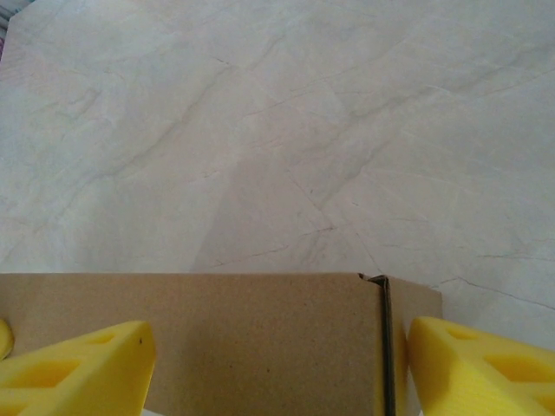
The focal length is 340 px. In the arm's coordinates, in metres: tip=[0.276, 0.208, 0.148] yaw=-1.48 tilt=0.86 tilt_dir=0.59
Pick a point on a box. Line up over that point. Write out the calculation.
Box: pixel (217, 338)
Going straight down, the gripper lands at: (278, 337)
Offset right in the picture ≈ -0.018 m
Offset up in the picture ≈ 0.000 m
Picture right, in the arm's axes = (cos(yaw), sin(yaw)) = (cos(-1.48), sin(-1.48)) = (0.091, -0.996)
Picture up, in the arm's axes = (-sin(yaw), cos(yaw)) = (0.996, 0.091)
Move = offset right * picture right + offset up * picture up = -0.018 * (0.091, -0.996) + 0.000 * (0.996, 0.091) = (-0.002, 0.018) m
Target = tip + move = (0.276, 0.208) + (-0.002, 0.018) = (0.274, 0.226) m
Length of the move = sqrt((-0.002)^2 + 0.018^2) = 0.018 m
Lined up before the move (within 0.02 m)? 0.018 < 0.02, so yes
